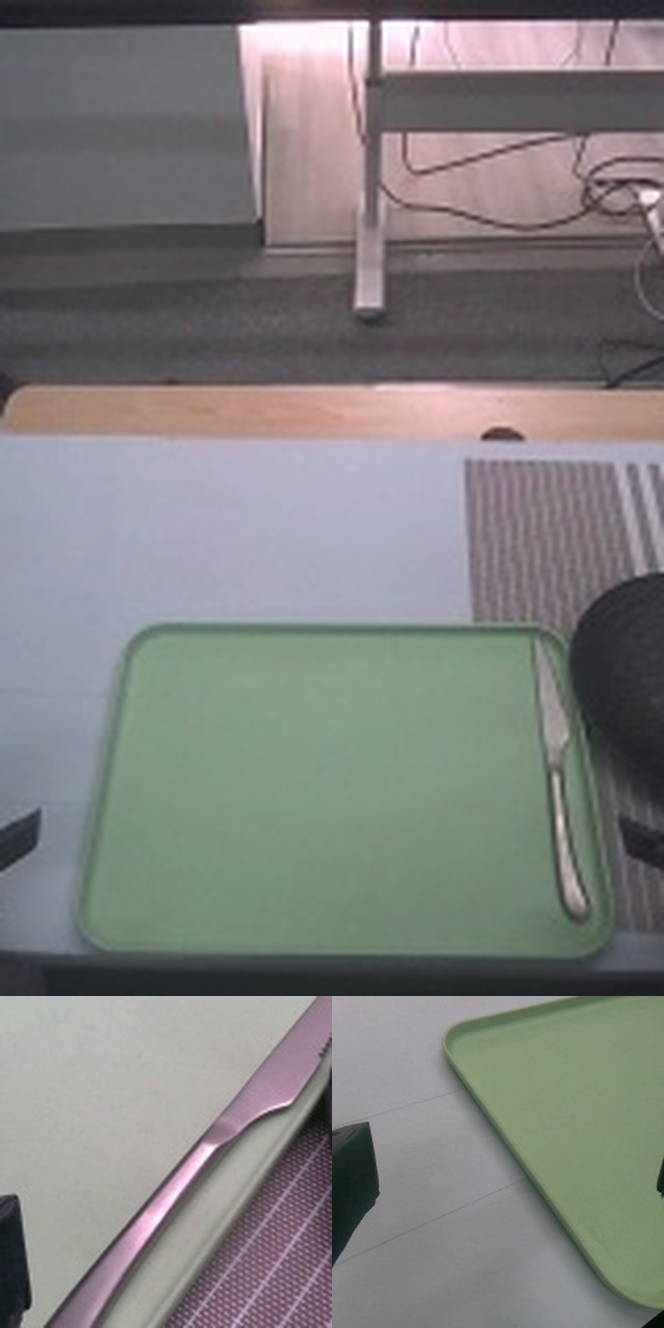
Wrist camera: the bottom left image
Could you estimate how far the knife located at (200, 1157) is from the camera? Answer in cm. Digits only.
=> 19.2
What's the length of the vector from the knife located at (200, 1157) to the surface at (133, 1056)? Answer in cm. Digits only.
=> 6.8
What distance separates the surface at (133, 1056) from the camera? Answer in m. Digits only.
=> 0.233
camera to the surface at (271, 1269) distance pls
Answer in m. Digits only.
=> 0.167
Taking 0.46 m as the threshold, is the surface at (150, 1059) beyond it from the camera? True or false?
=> false
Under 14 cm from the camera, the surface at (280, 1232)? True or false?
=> false
